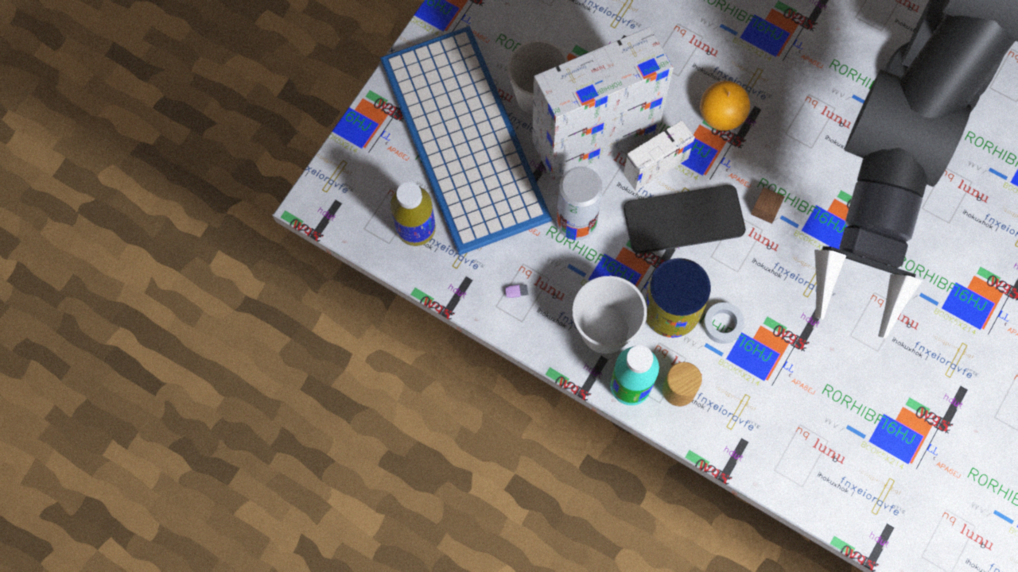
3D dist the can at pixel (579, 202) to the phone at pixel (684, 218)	0.2 m.
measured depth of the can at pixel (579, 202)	1.7 m.
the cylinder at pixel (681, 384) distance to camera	1.7 m.
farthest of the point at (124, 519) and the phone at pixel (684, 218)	The point at (124, 519).
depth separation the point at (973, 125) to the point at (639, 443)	0.8 m.
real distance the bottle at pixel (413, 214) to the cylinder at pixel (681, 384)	0.4 m.
